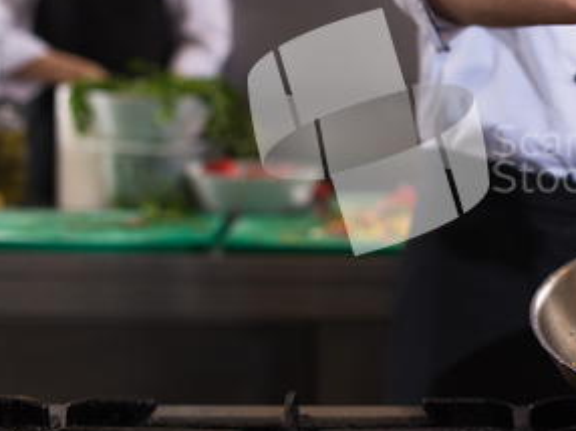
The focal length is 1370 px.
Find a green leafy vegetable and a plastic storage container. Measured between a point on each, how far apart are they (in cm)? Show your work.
Green leafy vegetable: at (168, 93), depth: about 197.9 cm
Plastic storage container: at (146, 170), depth: about 200.9 cm
Difference in the image plane: about 11.8 cm
Depth difference = 200.9 - 197.9 = 3.0 cm
Total distance = sqrt(difference in the image plane^2 + depth difference^2) = sqrt(11.8^2 + 3.0^2) = 12.2 cm
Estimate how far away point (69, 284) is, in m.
1.863
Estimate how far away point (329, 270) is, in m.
1.863
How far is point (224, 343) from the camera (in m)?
1.878
